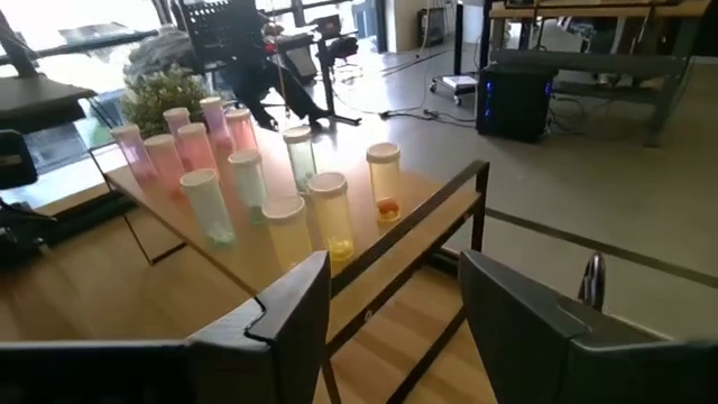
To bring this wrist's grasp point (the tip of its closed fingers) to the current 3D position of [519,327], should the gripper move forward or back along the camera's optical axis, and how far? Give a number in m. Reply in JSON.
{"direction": "back", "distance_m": 0.036}

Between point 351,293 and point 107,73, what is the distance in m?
3.79

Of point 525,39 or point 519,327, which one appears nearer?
point 519,327

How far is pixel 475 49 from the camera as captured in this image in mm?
3915

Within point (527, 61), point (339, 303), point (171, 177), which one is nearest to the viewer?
point (339, 303)

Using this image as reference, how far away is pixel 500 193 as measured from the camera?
2.10 metres

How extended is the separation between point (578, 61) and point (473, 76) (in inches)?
49.84

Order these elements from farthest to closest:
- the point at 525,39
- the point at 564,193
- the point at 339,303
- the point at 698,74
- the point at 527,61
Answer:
the point at 698,74 → the point at 525,39 → the point at 527,61 → the point at 564,193 → the point at 339,303

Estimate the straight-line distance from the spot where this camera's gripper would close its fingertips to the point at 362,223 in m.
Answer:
0.20

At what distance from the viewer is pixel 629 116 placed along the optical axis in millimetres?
2841

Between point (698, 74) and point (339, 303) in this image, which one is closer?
point (339, 303)

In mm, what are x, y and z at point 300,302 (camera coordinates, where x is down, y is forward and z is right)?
(20, 71, -13)

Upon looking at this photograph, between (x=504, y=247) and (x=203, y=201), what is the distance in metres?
1.65

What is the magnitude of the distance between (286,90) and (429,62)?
248.5 cm

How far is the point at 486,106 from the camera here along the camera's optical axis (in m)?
2.70

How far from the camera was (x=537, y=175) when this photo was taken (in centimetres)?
222.6

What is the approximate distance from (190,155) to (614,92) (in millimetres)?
3191

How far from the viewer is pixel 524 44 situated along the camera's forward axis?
10.006 feet

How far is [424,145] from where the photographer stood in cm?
275.2

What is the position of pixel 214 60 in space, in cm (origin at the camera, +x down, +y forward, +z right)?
(-87.2, 220.9, -92.5)

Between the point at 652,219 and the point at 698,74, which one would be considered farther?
the point at 698,74

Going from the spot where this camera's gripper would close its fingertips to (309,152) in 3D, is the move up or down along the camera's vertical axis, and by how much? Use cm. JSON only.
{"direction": "up", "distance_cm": 6.5}

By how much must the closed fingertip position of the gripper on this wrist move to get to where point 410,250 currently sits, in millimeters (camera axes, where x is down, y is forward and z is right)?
(17, 162, 22)

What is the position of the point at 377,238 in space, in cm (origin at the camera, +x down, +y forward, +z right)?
(2.8, 28.9, 0.9)

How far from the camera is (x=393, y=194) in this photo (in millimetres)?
297

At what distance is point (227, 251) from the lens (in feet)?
0.95

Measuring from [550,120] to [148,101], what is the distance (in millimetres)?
2963
